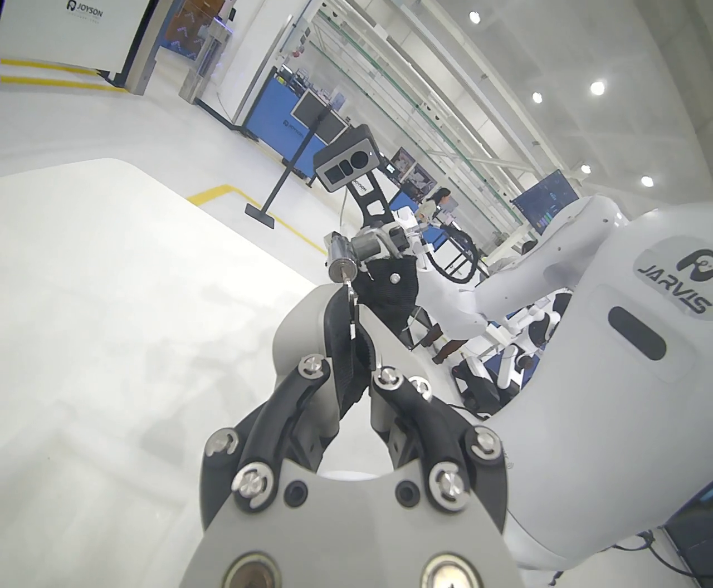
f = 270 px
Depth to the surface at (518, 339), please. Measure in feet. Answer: 7.4
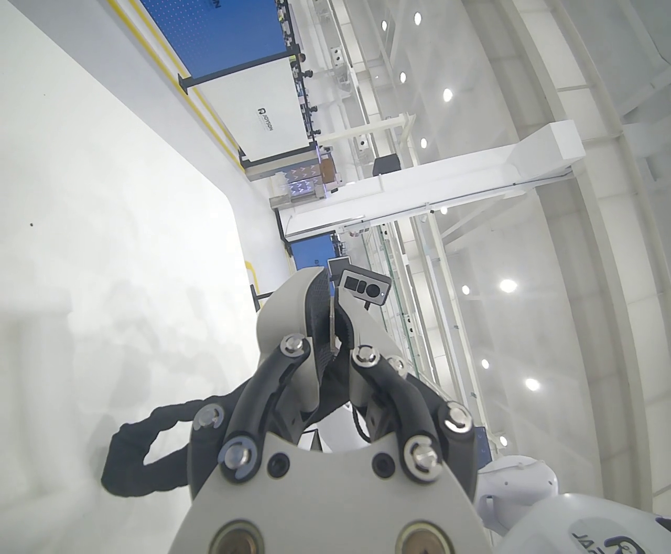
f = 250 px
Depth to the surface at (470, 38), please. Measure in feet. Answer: 12.6
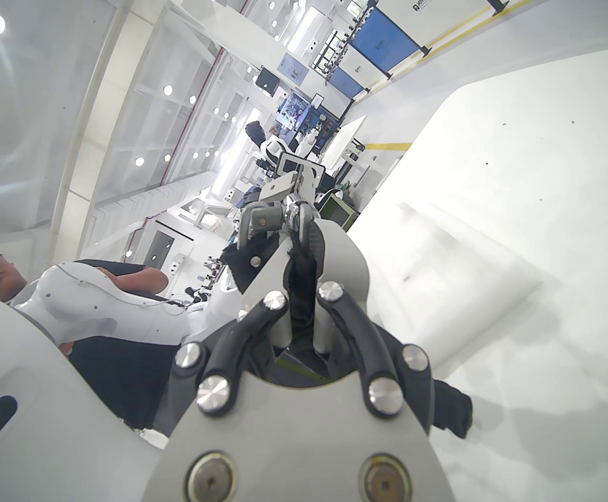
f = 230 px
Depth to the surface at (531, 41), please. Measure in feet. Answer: 4.8
